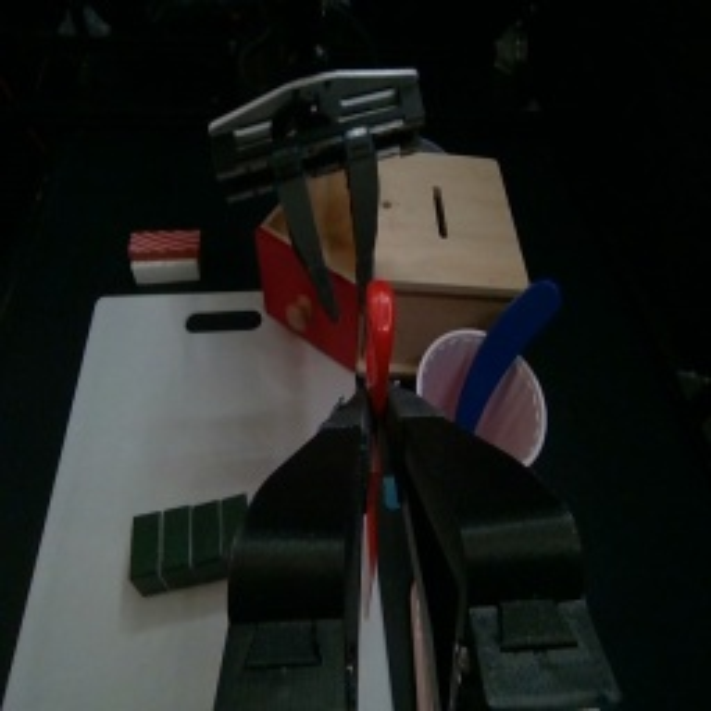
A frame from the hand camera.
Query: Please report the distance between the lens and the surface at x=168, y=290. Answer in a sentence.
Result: It's about 47.4 centimeters away.
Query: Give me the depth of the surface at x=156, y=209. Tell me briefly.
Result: 53.7 centimeters from the camera.
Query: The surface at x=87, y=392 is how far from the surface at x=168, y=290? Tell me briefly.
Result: Best guess: 11.5 centimeters.
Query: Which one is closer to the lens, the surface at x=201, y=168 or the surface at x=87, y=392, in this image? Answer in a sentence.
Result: It looks like the surface at x=87, y=392 is nearer.
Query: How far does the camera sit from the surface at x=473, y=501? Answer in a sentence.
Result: It's roughly 7.8 centimeters from the lens.
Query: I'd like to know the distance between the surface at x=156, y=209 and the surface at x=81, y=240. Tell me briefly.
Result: Roughly 8.7 centimeters.
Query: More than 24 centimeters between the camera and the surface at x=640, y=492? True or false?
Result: true
